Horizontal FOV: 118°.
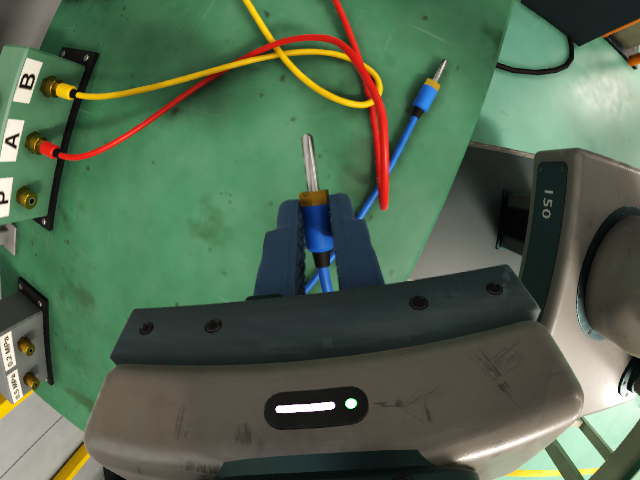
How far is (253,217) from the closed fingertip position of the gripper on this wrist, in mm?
148

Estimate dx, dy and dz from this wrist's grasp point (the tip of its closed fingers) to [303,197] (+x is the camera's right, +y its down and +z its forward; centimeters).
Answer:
(-0.6, -0.7, -0.8)

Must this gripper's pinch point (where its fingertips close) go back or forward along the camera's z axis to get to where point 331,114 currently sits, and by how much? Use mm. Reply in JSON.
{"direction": "forward", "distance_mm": 111}

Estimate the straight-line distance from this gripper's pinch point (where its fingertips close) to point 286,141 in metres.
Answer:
0.145

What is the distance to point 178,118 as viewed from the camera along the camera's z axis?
0.282 m

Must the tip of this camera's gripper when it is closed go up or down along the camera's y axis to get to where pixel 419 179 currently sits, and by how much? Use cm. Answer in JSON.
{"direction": "up", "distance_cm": 4.3}

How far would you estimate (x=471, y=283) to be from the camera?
73mm

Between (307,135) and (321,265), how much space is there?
0.221 ft

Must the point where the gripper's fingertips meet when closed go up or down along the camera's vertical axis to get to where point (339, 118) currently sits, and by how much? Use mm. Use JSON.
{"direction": "up", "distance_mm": 99}

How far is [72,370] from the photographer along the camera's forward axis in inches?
14.26

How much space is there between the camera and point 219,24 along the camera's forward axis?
0.260 meters

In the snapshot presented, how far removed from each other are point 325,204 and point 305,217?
1.2 cm

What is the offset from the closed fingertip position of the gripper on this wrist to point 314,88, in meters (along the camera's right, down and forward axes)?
(-0.003, -0.118, 0.087)

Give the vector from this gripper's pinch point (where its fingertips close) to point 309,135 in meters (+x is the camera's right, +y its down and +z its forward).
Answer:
(-0.003, -0.039, -0.012)

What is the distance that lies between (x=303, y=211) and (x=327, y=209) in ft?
0.040

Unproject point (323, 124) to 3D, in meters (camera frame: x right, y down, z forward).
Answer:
(0.003, -0.107, 0.277)

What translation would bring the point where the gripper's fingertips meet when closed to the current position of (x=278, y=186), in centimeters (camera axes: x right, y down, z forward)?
(-3.7, -3.7, 12.7)

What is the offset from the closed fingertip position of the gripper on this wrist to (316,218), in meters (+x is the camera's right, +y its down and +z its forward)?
(0.000, 0.003, -0.009)

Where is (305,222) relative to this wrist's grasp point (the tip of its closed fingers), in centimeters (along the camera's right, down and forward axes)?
(-0.5, 0.5, -0.6)

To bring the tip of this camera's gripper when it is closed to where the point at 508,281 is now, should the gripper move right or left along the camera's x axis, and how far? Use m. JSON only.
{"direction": "right", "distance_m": 0.051}
